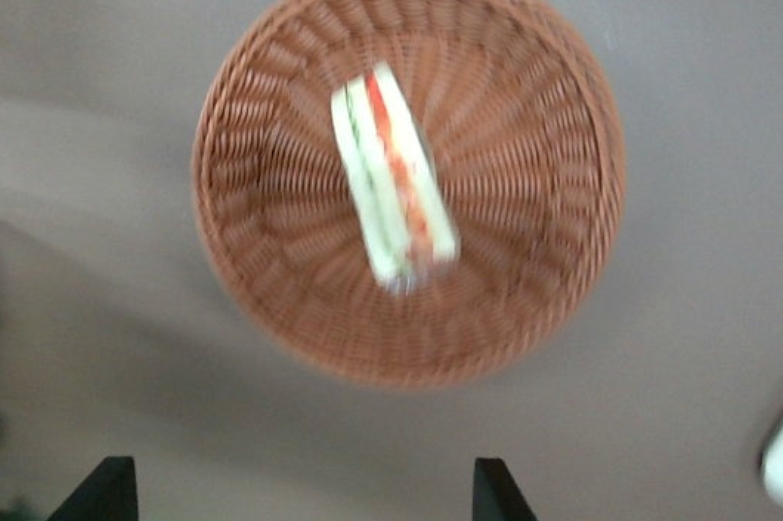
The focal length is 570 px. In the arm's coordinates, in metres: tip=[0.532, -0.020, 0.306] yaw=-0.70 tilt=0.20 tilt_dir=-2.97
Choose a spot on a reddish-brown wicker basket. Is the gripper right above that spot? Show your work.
Reddish-brown wicker basket: pixel (504, 86)
Spot straight below the gripper: (384, 226)
Offset right in the image: about 0.084 m
Offset up in the image: about 0.105 m
Image right, in the arm's axes = (cos(yaw), sin(yaw)) = (cos(-0.70), sin(-0.70)) = (0.765, -0.644)
Image up, in the arm's axes = (-sin(yaw), cos(yaw)) = (0.644, 0.765)
Move = offset right * image right + offset up * image up = 0.084 * (0.765, -0.644) + 0.105 * (0.644, 0.765) = (0.132, 0.026) m
Target = tip + move = (0.532, -0.020) + (0.132, 0.026) = (0.664, 0.006) m
Length of the move = sqrt(0.132^2 + 0.026^2) = 0.135 m
Lined up (within 0.02 m)? 0.135 >= 0.02, so no
